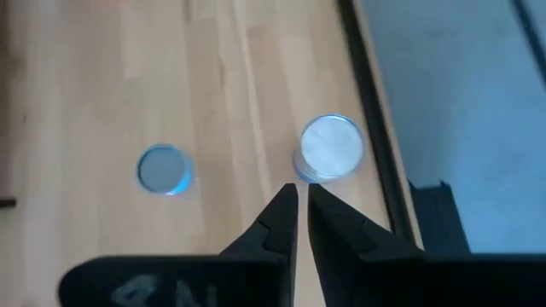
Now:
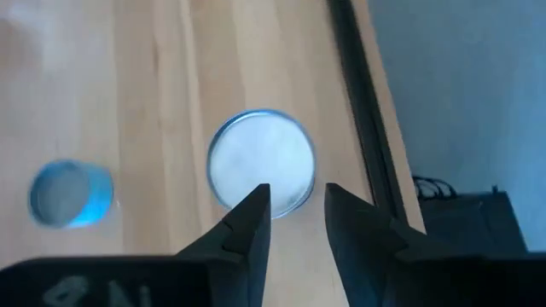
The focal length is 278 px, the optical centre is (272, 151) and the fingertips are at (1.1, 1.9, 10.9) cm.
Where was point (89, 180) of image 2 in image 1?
[182, 159]
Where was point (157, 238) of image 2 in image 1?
[230, 208]
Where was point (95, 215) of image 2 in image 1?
[183, 187]
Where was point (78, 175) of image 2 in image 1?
[174, 155]
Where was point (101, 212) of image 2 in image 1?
[187, 185]
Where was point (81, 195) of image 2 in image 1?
[175, 170]
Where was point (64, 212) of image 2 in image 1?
[164, 182]
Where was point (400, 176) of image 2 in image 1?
[399, 170]
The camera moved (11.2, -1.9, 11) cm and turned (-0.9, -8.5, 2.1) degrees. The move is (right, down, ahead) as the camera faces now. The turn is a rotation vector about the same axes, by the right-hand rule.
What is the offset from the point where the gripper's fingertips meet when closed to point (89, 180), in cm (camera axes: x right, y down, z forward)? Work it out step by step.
Match in image 1: (182, 159)
Lens distortion: small
Corrected for the turn = (182, 159) rotated by (0.9, 8.5, -2.1) degrees = (226, 157)
Parallax in x = 226 − 89 = 137 px
Pixels from centre = 226 − 272 = -46 px
Depth = (focal length × move right − pixels from centre × move ahead) ÷ parallax = (278 × 11.2 − (-46) × 11) ÷ 137 = (3113.6 − (-506)) ÷ 137 = 3619.6 ÷ 137 = 26.4 cm
Right of the camera ≈ -17.6 cm
Down from the camera ≈ 2.7 cm
Offset = (right, down, depth) − fingertips = (-17.6, 2.7, 26.4) − (1.1, 1.9, 10.9) = (-18.7, 0.8, 15.5) cm
If I closed now, would that point be between the fingertips? no
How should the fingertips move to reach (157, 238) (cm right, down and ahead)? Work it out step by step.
Match in image 1: (230, 208)
Lens distortion: small
Corrected for the turn = (230, 208) rotated by (0.9, 8.5, -2.1) degrees = (274, 204)
Parallax in x = 274 − 157 = 117 px
Pixels from centre = 274 − 272 = 2 px
Depth = (focal length × move right − pixels from centre × move ahead) ÷ parallax = (278 × 11.2 − 2 × 11) ÷ 117 = (3113.6 − 22) ÷ 117 = 3091.6 ÷ 117 = 26.4 cm
Right of the camera = (x − centre x) × depth ÷ focal length = (157 − 272) × 26.4 ÷ 278 = -10.9 cm
Down from the camera = (y − centre y) × depth ÷ focal length = (238 − 151) × 26.4 ÷ 278 = 8.3 cm
Offset = (right, down, depth) − fingertips = (-10.9, 8.3, 26.4) − (1.1, 1.9, 10.9) = (-12.0, 6.4, 15.5) cm
If I closed now, would that point be between the fingertips? no
